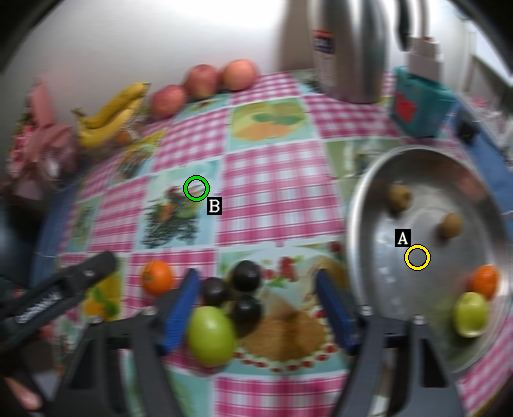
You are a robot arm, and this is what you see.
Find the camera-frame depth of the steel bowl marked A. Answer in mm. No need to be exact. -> about 133 mm
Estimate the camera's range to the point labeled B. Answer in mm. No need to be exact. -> about 224 mm
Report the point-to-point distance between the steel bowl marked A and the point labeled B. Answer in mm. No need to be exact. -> about 247 mm
